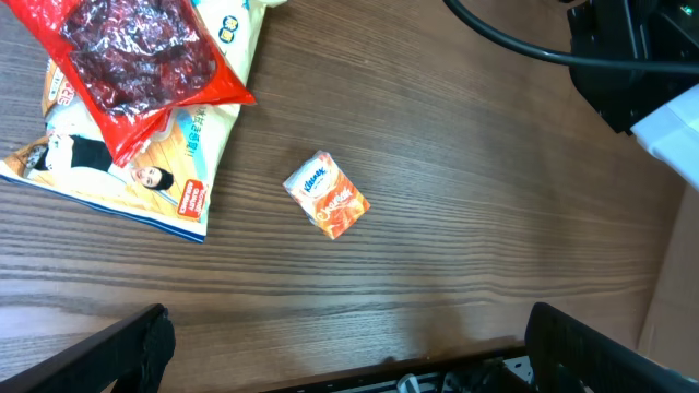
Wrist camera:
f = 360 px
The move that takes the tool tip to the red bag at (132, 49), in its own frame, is 13.6 centimetres to the left, 5.9 centimetres up and 16.9 centimetres forward.
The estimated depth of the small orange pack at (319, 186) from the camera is 32.7 centimetres.
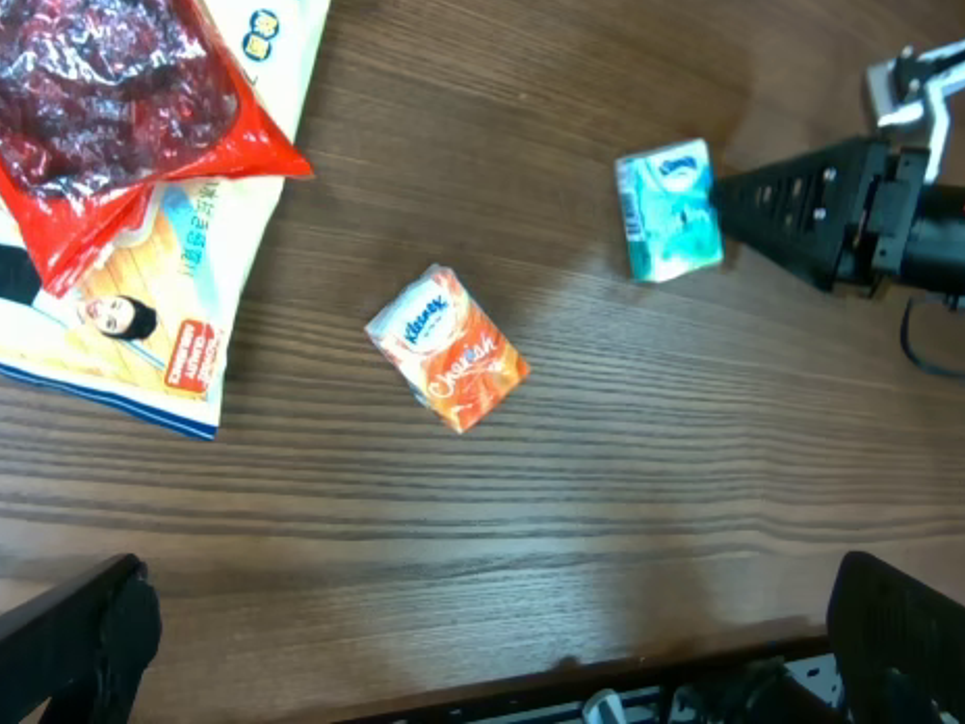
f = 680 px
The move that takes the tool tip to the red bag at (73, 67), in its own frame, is 13.8 centimetres to the left, 5.9 centimetres up and 17.0 centimetres forward.
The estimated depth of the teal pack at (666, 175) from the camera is 38.1 centimetres.
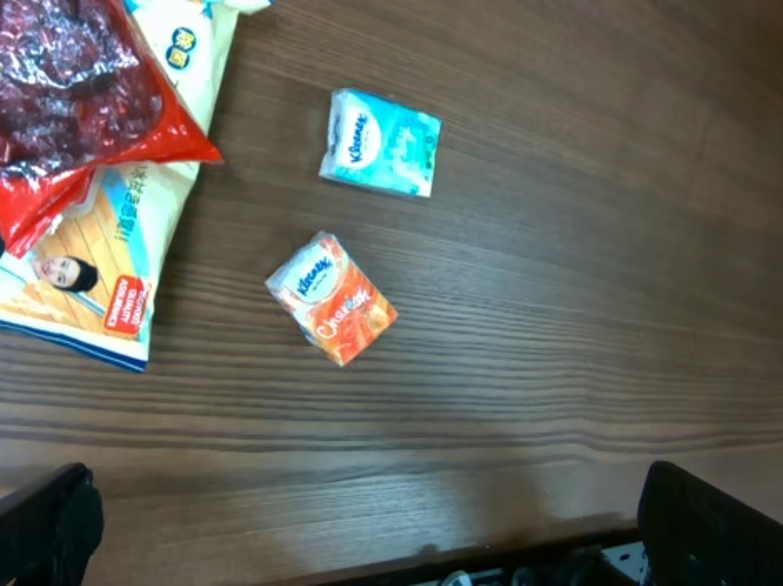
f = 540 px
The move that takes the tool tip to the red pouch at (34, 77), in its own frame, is 13.9 centimetres to the left, 5.8 centimetres up and 16.9 centimetres forward.
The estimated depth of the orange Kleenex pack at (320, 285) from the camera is 32.9 centimetres.
